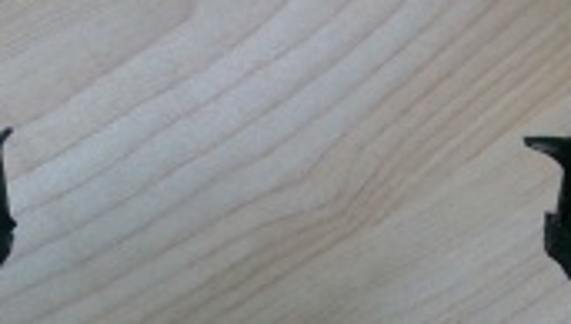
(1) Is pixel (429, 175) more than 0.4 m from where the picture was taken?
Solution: No
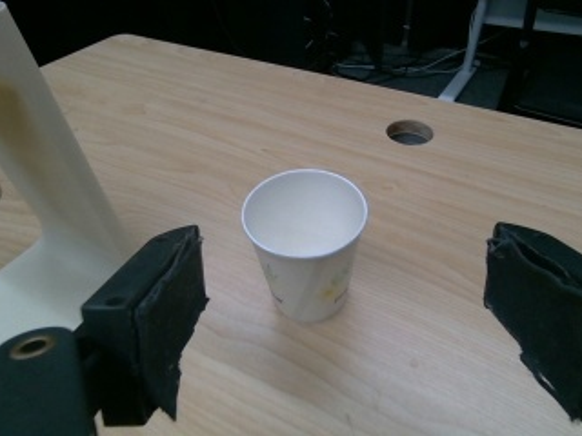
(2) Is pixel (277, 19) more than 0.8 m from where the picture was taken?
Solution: Yes
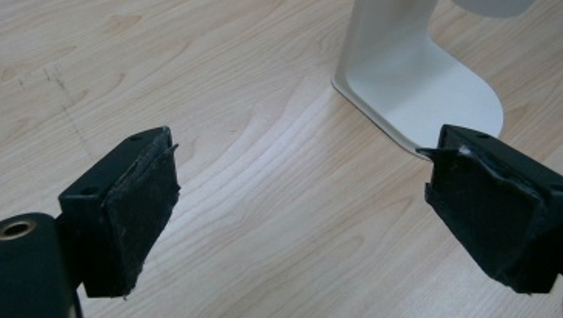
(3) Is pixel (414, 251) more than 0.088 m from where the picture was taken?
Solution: Yes
